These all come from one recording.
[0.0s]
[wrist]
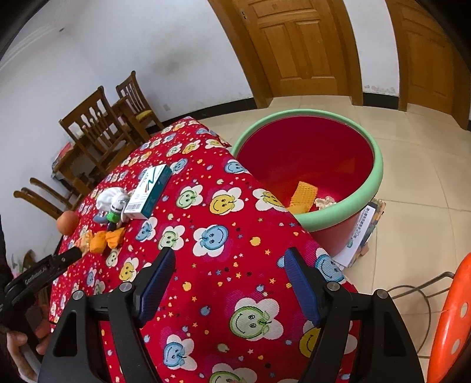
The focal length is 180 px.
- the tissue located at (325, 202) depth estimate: 40 centimetres
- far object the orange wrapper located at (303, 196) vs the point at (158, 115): The point at (158, 115)
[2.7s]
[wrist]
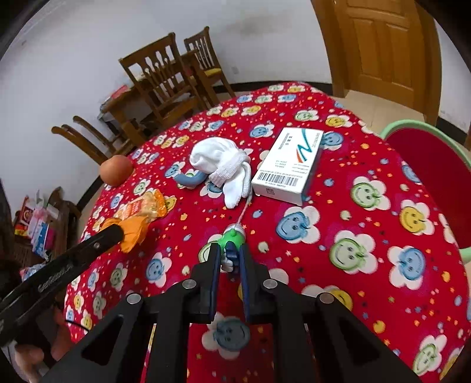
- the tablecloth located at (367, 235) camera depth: 11 centimetres
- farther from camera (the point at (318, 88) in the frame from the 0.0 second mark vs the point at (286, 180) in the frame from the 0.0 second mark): The point at (318, 88) in the frame from the 0.0 second mark
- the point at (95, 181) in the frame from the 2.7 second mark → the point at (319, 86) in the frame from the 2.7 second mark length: 290 centimetres
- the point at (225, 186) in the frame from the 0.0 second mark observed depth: 21 centimetres
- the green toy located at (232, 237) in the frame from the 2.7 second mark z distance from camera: 13 centimetres
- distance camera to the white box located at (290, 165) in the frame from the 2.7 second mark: 16 centimetres
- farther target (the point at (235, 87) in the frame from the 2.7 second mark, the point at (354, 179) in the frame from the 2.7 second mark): The point at (235, 87) in the frame from the 2.7 second mark
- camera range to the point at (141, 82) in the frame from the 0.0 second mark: 169 centimetres
